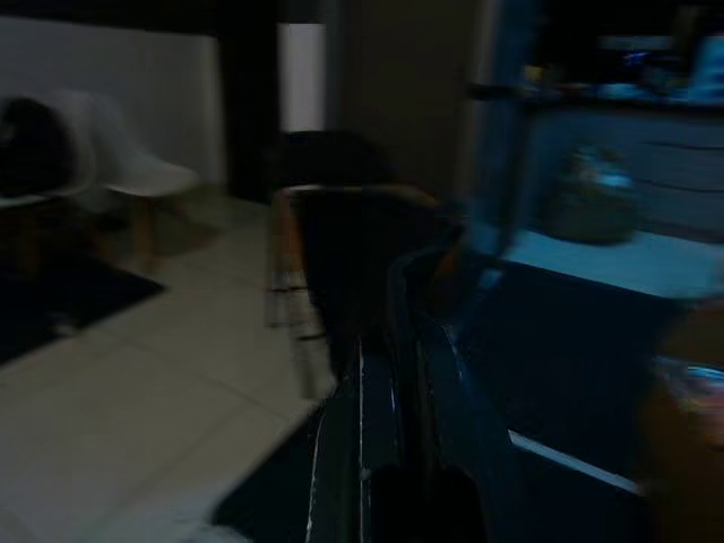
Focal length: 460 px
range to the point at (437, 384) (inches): 3.0
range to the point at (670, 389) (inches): 38.3
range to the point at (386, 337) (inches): 3.4
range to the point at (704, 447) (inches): 34.8
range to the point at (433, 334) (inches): 3.4
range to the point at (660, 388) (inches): 40.2
